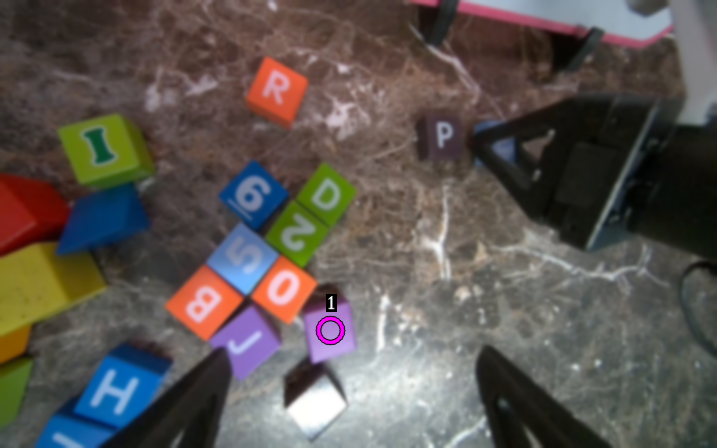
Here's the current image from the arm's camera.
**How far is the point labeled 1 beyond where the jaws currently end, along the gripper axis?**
51 mm.

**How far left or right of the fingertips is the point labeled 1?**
14 mm to the left.

